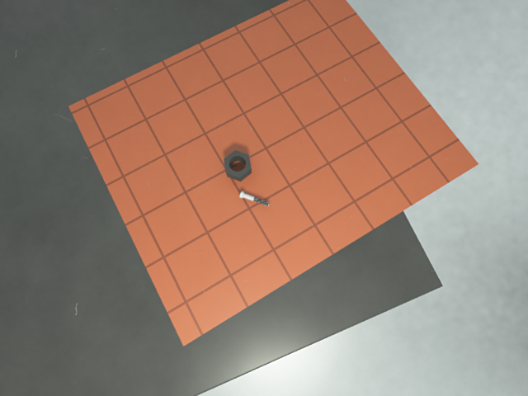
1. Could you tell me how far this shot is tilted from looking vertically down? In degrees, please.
Approximately 14°
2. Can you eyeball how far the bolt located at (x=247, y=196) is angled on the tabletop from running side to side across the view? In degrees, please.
Approximately 21°
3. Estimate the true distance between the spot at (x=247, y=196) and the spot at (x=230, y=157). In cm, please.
Approximately 5.3cm
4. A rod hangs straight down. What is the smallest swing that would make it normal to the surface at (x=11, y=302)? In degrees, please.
Approximately 0°
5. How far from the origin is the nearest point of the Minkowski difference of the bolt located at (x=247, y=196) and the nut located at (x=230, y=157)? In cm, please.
Approximately 1.4cm
